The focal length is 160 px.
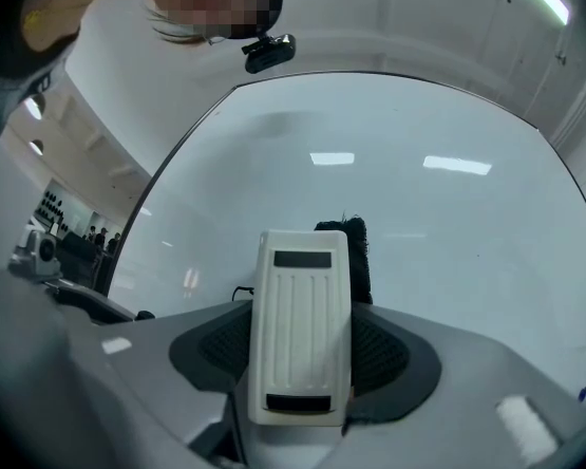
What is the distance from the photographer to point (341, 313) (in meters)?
0.073

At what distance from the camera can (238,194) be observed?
17.9 centimetres

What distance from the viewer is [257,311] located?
7.7 cm

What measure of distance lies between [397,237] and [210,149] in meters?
0.303

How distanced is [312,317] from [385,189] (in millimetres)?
138

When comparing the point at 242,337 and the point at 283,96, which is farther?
the point at 283,96

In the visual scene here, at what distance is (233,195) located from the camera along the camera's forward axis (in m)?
0.180

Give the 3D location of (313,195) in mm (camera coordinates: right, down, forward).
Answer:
(20, -39, 157)

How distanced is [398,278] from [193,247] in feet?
0.655

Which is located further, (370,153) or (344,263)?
(370,153)

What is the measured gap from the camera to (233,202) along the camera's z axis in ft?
0.577

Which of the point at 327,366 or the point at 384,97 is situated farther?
the point at 384,97

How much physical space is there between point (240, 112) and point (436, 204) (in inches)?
15.43

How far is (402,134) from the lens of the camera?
0.561ft

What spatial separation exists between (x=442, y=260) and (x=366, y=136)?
0.177 metres

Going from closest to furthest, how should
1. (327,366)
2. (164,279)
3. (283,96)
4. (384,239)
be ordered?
1. (327,366)
2. (384,239)
3. (164,279)
4. (283,96)

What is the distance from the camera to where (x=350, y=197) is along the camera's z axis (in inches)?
5.79

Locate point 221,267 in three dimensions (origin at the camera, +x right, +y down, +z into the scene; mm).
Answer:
(-68, 32, 145)

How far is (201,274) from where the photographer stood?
0.482 ft

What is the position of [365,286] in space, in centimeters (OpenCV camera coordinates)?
(4.9, 3.6, 9.9)

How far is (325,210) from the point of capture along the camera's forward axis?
0.147m

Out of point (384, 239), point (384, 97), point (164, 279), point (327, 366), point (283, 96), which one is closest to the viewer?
point (327, 366)

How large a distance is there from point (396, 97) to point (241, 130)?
12.65 inches
